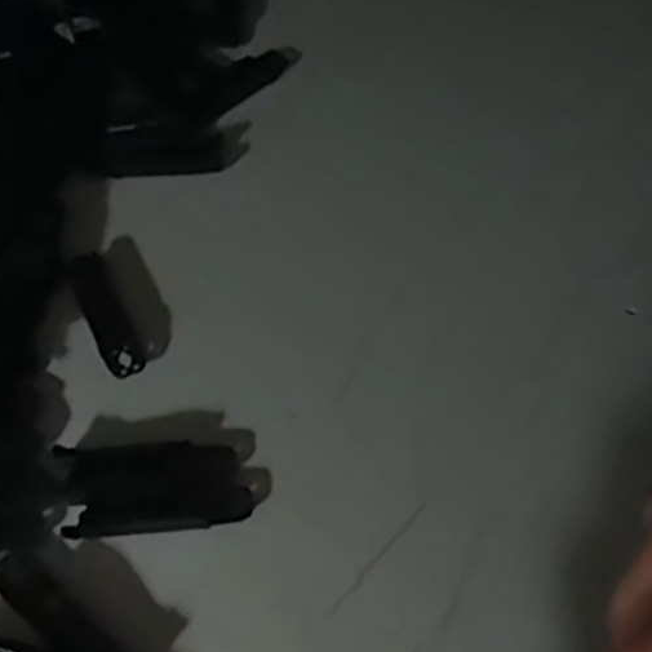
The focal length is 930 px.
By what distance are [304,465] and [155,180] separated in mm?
162

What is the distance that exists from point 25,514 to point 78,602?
4.0cm

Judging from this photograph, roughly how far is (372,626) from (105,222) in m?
0.21

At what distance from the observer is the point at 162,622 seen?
12.10 inches

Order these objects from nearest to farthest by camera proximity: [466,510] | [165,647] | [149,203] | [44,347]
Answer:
[165,647] < [466,510] < [44,347] < [149,203]

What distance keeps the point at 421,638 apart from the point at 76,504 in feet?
0.42

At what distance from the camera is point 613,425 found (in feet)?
1.17

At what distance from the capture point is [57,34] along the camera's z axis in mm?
449

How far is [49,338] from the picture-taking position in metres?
0.38

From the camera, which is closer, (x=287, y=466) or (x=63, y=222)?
(x=287, y=466)

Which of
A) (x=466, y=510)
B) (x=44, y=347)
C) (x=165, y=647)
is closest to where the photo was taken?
(x=165, y=647)

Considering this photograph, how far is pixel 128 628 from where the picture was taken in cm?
30.6

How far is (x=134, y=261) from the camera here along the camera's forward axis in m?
0.40

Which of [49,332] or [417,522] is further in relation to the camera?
[49,332]

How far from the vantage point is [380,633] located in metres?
0.31

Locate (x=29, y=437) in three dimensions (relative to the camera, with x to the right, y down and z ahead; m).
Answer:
(-0.110, 0.041, 0.342)

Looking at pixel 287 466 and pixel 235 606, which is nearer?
pixel 235 606

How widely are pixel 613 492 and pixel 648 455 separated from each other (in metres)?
0.02

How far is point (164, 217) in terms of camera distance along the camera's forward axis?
0.42 m

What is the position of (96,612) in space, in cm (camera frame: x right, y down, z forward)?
(-7.7, 9.6, 30.8)

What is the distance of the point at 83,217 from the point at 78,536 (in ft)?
0.50

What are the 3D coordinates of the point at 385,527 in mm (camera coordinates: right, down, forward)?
(21, 71, 328)

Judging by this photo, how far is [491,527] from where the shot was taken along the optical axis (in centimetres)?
33.3
